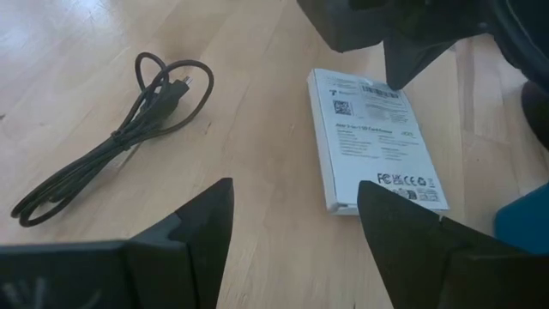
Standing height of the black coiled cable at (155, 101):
2.9 centimetres
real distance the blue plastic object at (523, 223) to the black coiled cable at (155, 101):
25.1 centimetres
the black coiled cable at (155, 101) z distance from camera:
17.9 centimetres
